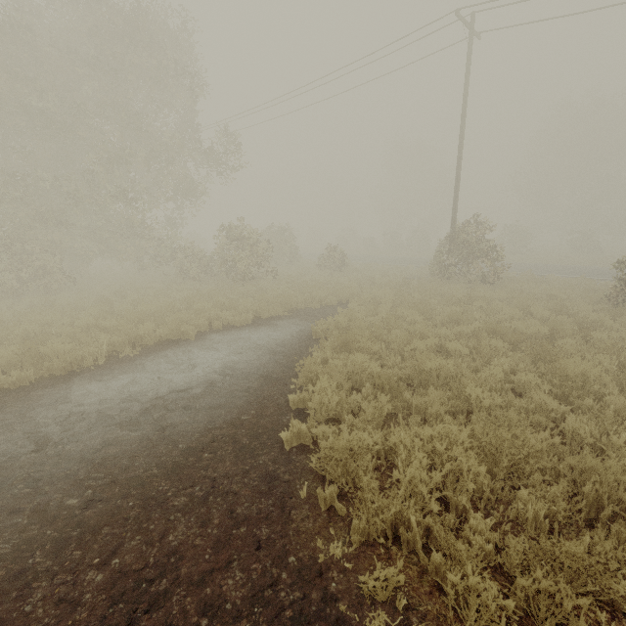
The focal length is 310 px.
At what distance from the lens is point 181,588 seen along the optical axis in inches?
114

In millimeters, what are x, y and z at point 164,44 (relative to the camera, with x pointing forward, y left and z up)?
(15680, 7423, 13450)

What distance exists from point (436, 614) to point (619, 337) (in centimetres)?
1014

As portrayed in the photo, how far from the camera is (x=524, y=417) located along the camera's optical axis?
5078mm

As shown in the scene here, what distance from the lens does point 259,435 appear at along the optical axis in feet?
16.5

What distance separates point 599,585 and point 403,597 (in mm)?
1720

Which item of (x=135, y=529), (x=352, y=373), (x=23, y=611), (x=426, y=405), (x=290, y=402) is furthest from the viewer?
(x=352, y=373)

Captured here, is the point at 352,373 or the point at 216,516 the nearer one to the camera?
the point at 216,516

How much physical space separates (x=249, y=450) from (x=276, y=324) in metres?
6.52

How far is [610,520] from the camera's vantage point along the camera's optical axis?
3.51 m

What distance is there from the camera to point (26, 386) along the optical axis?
6637mm

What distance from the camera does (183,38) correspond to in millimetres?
17406

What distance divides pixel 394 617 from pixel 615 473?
2886 mm

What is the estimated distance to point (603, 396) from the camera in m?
5.78

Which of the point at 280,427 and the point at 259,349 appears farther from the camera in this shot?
the point at 259,349

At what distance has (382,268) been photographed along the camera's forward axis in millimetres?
22016

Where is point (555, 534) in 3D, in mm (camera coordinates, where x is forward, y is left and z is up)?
(3154, -2440, -2233)

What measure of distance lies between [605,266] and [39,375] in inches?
1345

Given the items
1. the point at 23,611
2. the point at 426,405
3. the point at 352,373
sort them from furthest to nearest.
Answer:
the point at 352,373 > the point at 426,405 > the point at 23,611

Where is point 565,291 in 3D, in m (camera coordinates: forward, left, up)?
(12.94, -10.45, 0.87)
